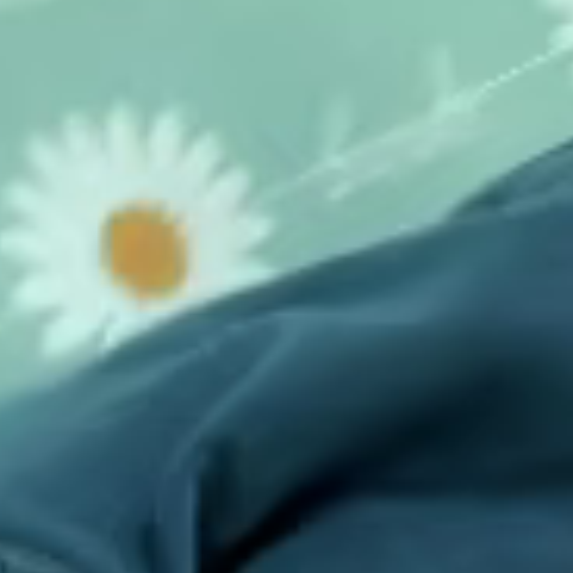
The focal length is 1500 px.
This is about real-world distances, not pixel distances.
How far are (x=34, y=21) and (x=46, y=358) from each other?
13.5 cm

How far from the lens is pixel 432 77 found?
68.1 cm

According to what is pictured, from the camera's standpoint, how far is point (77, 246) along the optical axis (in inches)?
22.36

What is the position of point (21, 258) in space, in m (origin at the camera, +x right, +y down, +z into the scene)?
(-0.098, -0.011, 0.554)

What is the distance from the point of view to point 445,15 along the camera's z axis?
27.37 inches

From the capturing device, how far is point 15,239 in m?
0.555

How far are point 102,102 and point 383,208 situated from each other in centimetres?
13.0

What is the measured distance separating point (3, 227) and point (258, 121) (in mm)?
127

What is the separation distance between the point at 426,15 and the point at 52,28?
182 millimetres

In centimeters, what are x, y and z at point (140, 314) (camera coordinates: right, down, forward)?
(-5.6, 1.1, 57.2)

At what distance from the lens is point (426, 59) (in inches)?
26.87

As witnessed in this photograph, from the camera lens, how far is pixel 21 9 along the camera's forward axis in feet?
1.928

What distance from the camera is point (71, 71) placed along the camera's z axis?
591 mm

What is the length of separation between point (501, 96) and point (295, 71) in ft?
0.350

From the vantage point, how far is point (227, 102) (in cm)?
62.3

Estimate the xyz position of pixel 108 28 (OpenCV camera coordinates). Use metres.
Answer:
(-0.071, -0.103, 0.605)

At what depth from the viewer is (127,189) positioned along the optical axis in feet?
1.924

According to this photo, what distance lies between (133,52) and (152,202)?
0.064 m
